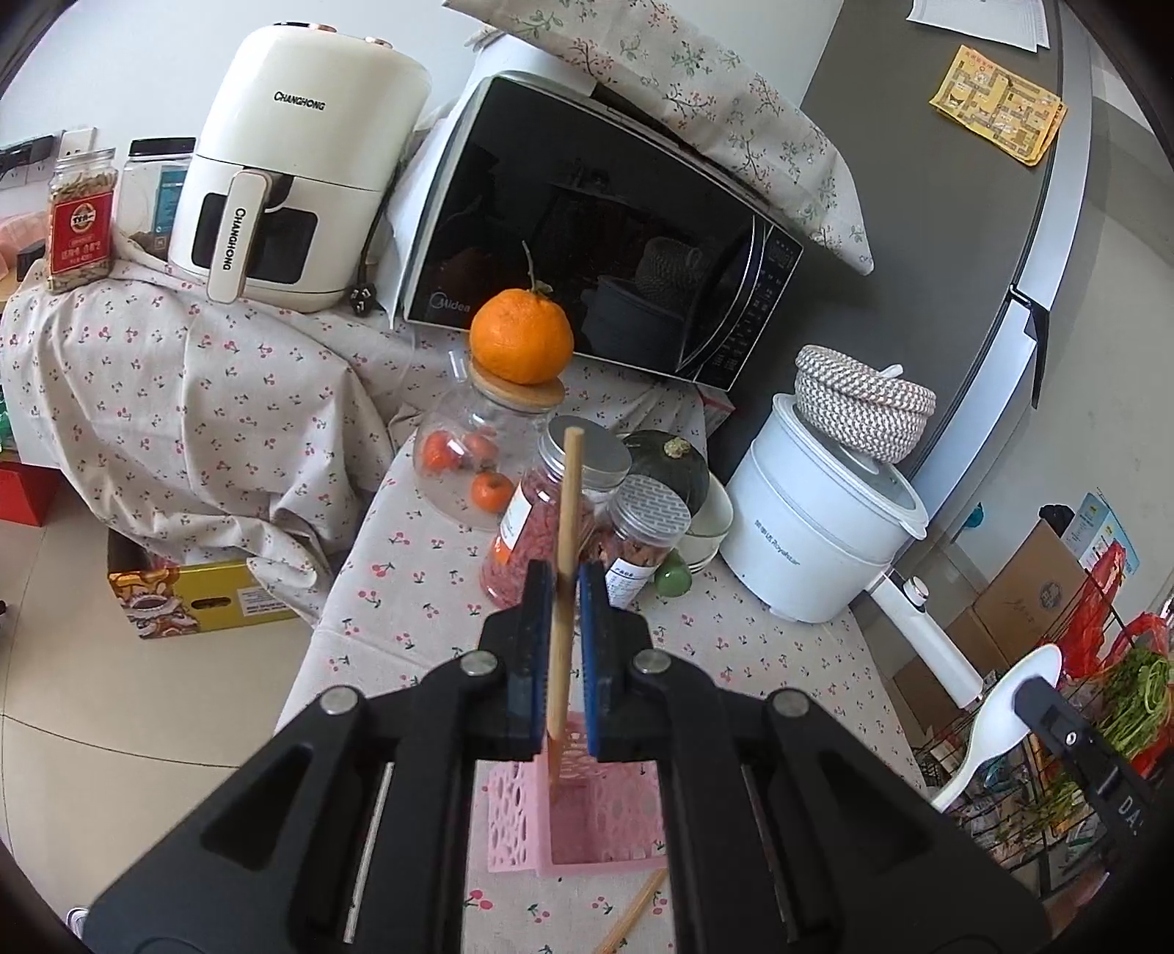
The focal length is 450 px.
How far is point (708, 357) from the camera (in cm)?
55.1
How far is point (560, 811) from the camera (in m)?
0.206
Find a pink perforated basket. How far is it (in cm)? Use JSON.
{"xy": [605, 826], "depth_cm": 19.4}
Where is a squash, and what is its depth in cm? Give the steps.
Position in the image: (662, 455)
Opposite edges: (627, 435), (708, 490)
Size in pixels = √((708 - 627)² + (490 - 435)²) = 98 px
Physical size ≈ 9.3 cm
Depth = focal length × physical size / size in pixels = 450 × 9.3 / 98 = 42.7 cm
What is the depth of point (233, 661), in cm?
42.5
